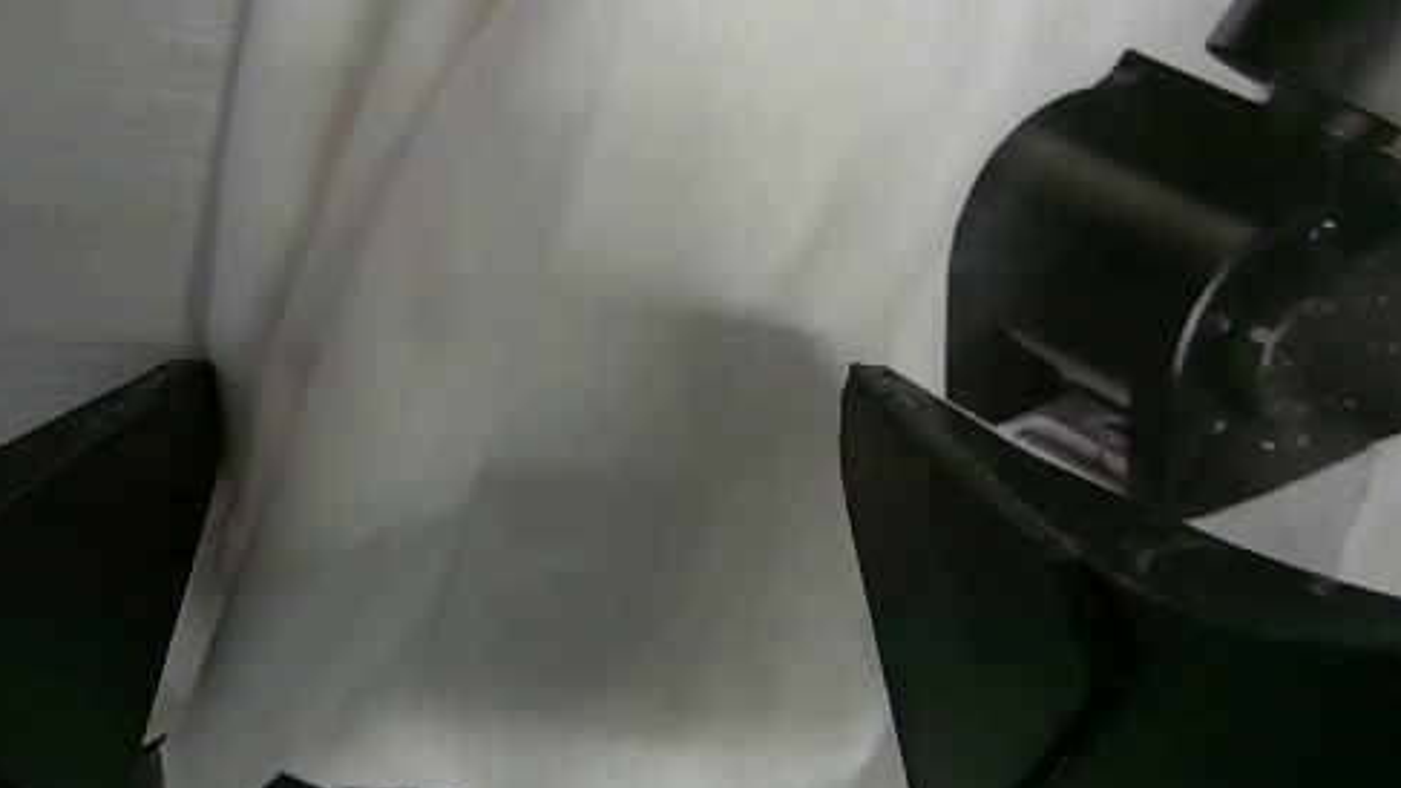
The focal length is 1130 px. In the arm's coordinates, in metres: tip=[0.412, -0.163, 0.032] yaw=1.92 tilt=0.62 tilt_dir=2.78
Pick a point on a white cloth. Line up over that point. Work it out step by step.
White cloth: pixel (614, 283)
Going straight down, the gripper lands at: (510, 375)
Error right in the image ≈ 0.016 m
Error up in the image ≈ 0.011 m
Image right, in the arm's axes = (cos(yaw), sin(yaw)) = (cos(1.92), sin(1.92)) = (-0.342, 0.940)
Image up, in the arm's axes = (-sin(yaw), cos(yaw)) = (-0.940, -0.342)
Move = error right * image right + error up * image up = 0.016 * (-0.342, 0.940) + 0.011 * (-0.940, -0.342) = (-0.016, 0.011) m
Goal = tip + move = (0.412, -0.163) + (-0.016, 0.011) = (0.396, -0.152) m
Length of the move = sqrt((-0.016)^2 + 0.011^2) = 0.019 m
Lined up before the move (within 0.02 m)? 0.019 < 0.02, so yes
